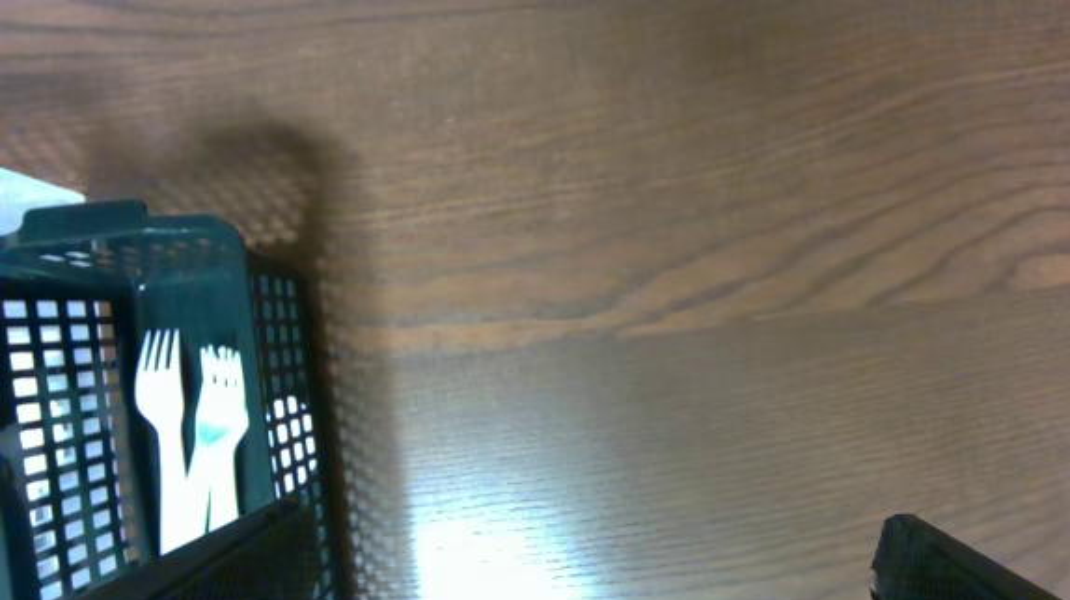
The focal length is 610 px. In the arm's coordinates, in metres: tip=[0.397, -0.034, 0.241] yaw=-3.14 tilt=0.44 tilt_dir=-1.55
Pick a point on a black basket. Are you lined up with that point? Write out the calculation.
Black basket: pixel (114, 271)
Going straight down, the gripper lands at: (596, 398)
Offset right in the picture ≈ -0.255 m
Offset up in the picture ≈ 0.067 m
Picture right, in the arm's axes = (cos(yaw), sin(yaw)) = (cos(-3.14), sin(-3.14)) = (-1.000, -0.002)
Picture up, in the arm's axes = (-sin(yaw), cos(yaw)) = (0.002, -1.000)
Move = offset right × picture right + offset up × picture up = -0.255 × (-1.000, -0.002) + 0.067 × (0.002, -1.000) = (0.255, -0.066) m
Goal = tip + move = (0.397, -0.034) + (0.255, -0.066) = (0.652, -0.100) m
Length of the move = √(0.255² + (-0.066)²) = 0.263 m
Lined up (within 0.02 m)? 0.263 ≥ 0.02, so no
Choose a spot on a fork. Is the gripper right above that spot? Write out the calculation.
Fork: pixel (159, 369)
Going straight down, the gripper lands at: (596, 398)
Offset right in the picture ≈ -0.248 m
Offset up in the picture ≈ 0.014 m
Picture right, in the arm's axes = (cos(yaw), sin(yaw)) = (cos(-3.14), sin(-3.14)) = (-1.000, -0.002)
Picture up, in the arm's axes = (-sin(yaw), cos(yaw)) = (0.002, -1.000)
Move = offset right × picture right + offset up × picture up = -0.248 × (-1.000, -0.002) + 0.014 × (0.002, -1.000) = (0.248, -0.014) m
Goal = tip + move = (0.397, -0.034) + (0.248, -0.014) = (0.645, -0.048) m
Length of the move = √(0.248² + (-0.014)²) = 0.248 m
Lined up (within 0.02 m)? 0.248 ≥ 0.02, so no
